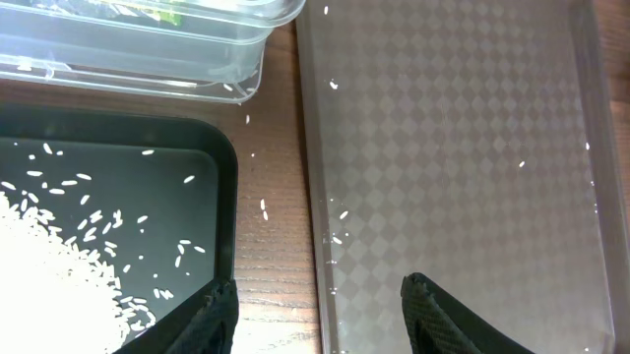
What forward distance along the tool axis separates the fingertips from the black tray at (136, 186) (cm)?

Approximately 9.9 cm

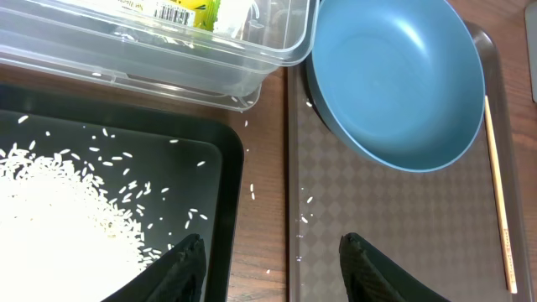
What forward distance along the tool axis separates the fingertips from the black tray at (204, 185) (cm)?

Approximately 12.3 cm

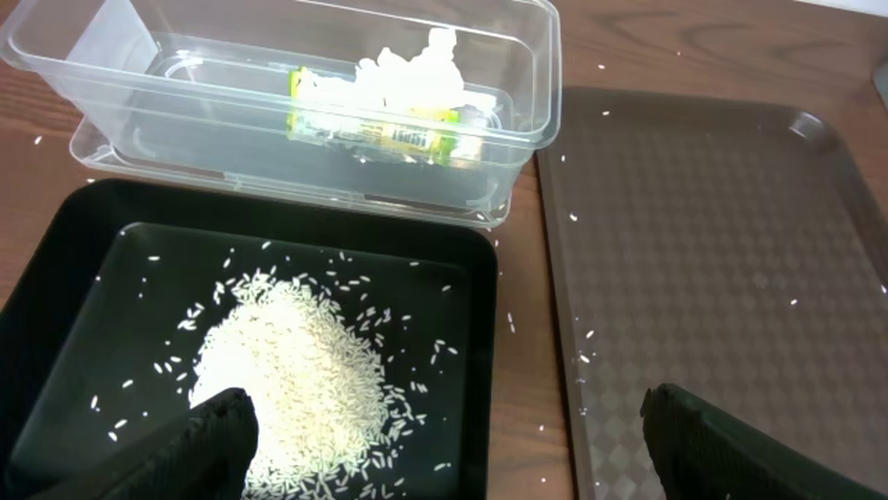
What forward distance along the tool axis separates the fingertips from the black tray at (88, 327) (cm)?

Approximately 16.1 cm

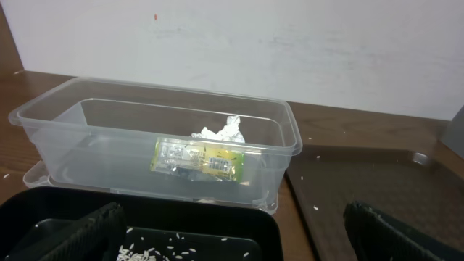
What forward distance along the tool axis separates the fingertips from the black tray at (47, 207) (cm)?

Approximately 12.1 cm

